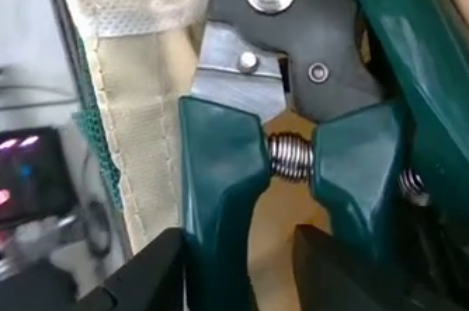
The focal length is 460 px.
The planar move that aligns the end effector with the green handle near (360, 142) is twenty-three millimetres to the right and twenty-eight millimetres up.
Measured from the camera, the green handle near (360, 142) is ninety millimetres away.
